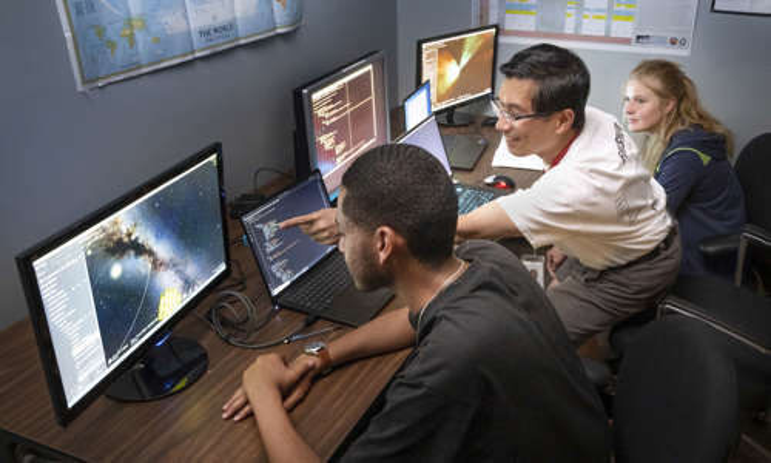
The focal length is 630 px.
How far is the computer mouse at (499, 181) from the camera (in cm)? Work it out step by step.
Edge pixels: (483, 179), (516, 184)
True size ≈ 12.8 cm
Size in the image = √((516 − 483)² + (184 − 179)²) = 33 px
Depth = focal length × true size / size in the image = 630 × 12.8 / 33 = 244.4 cm
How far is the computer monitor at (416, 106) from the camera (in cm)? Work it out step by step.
Edge pixels: (429, 81), (406, 131)
True size ≈ 22.7 cm
Size in the image = √((429 − 406)² + (131 − 81)²) = 55 px
Depth = focal length × true size / size in the image = 630 × 22.7 / 55 = 260.0 cm
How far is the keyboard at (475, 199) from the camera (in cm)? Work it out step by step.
Edge pixels: (456, 194), (495, 194)
True size ≈ 14.2 cm
Size in the image = 495 − 456 = 39 px
Depth = focal length × true size / size in the image = 630 × 14.2 / 39 = 229.4 cm
